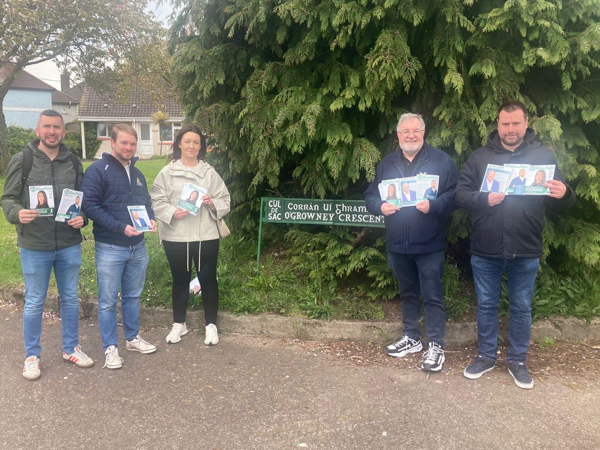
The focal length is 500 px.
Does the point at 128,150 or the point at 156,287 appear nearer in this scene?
the point at 128,150

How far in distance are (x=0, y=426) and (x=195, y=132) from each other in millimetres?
2800

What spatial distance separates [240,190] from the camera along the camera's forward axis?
6161 mm

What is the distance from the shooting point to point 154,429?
3271mm

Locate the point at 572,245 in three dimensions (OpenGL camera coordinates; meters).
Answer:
(2.63, -0.20, -4.90)

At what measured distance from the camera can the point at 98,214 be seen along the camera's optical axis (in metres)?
4.03

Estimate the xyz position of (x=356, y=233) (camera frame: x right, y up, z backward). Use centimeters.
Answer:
(63, -10, -559)

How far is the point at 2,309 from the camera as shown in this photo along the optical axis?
5.75 metres

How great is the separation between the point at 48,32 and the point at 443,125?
15593 mm

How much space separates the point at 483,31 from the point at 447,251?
2349 mm

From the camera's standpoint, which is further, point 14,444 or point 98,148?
point 98,148

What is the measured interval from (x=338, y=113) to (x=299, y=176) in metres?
1.04

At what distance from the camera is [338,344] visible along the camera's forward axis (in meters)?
4.67

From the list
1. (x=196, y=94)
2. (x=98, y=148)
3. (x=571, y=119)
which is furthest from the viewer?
(x=98, y=148)

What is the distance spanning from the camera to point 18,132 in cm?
2718

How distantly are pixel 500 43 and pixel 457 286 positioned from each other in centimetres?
237

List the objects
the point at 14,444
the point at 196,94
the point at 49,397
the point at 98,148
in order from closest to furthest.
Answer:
1. the point at 14,444
2. the point at 49,397
3. the point at 196,94
4. the point at 98,148

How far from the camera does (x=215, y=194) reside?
15.5 feet

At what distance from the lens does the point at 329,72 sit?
5.11 metres

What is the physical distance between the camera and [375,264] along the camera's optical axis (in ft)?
16.8

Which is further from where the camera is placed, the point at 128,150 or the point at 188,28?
the point at 188,28

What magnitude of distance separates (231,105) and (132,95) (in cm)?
3359

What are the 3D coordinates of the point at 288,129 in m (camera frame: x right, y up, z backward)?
(-0.11, 0.93, -4.88)
